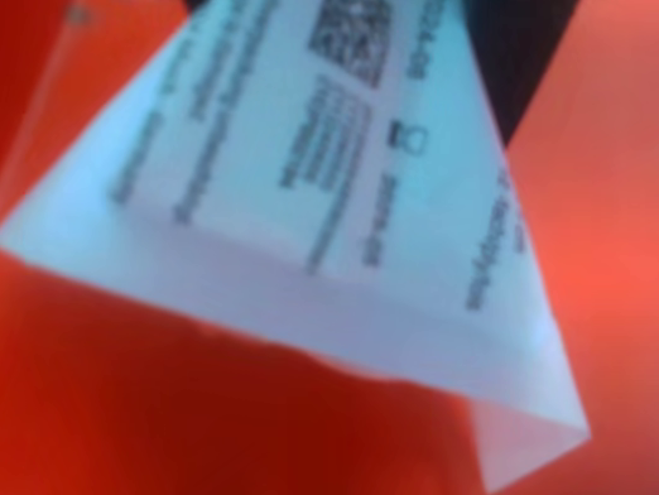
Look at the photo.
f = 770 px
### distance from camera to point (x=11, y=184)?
5.5 inches.

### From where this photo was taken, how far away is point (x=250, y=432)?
4.5 inches.

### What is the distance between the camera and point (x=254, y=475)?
4.4 inches.

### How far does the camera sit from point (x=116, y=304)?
5.0 inches.

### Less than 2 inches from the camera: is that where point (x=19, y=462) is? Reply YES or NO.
NO.

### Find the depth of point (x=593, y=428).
4.4 inches.

